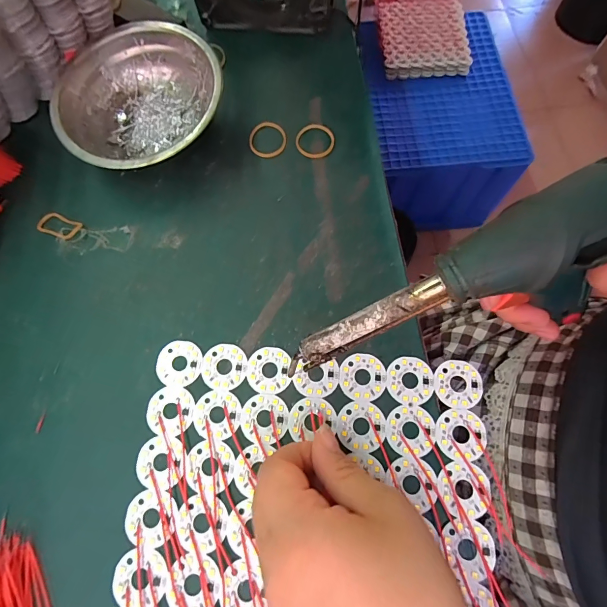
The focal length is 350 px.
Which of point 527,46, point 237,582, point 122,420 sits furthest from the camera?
point 527,46

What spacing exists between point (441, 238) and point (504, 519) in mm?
952

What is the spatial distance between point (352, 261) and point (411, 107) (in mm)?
833

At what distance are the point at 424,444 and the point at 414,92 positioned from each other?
97.3 cm

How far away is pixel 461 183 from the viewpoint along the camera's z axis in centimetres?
90.5

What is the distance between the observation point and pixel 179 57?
0.292 meters

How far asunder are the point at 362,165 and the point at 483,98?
85.3 centimetres

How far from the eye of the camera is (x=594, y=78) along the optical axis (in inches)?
48.83

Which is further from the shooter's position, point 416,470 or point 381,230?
point 381,230

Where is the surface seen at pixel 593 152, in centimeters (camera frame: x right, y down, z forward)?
(115.0, -59.7, 140.4)

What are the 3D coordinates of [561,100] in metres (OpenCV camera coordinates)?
(0.913, -0.717, 1.253)

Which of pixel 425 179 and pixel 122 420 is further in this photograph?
pixel 425 179

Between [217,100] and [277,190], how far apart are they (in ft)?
0.247

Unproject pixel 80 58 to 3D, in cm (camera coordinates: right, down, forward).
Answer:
(-17.4, -19.1, 27.6)

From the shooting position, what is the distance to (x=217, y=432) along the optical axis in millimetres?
226

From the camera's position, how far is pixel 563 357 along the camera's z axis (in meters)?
0.280

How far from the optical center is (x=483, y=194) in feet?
3.099

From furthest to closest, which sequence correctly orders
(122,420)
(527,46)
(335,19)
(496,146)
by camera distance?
(527,46) > (496,146) > (335,19) > (122,420)

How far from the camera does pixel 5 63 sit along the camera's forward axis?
273 mm

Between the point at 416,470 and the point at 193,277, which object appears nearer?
the point at 416,470

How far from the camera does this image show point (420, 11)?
0.938m

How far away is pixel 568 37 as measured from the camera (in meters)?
1.290

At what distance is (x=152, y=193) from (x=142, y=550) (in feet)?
0.808
